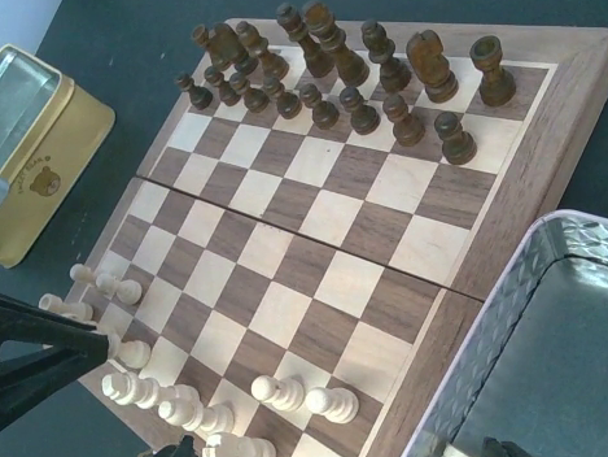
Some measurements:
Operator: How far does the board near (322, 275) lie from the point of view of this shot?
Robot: 0.26 meters
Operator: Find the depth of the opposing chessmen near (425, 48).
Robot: 0.24 meters
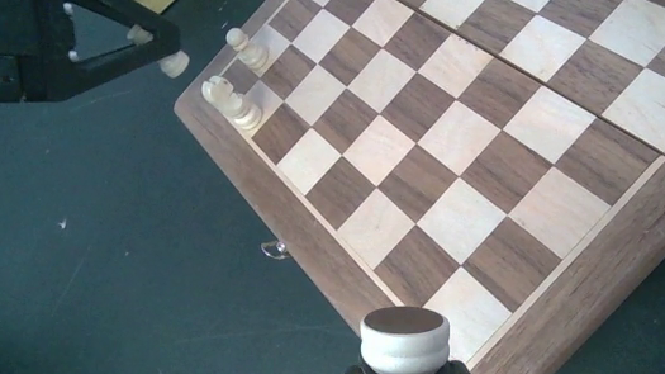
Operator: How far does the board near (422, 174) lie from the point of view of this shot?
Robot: 0.24 meters
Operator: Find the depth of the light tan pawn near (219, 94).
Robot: 0.27 meters
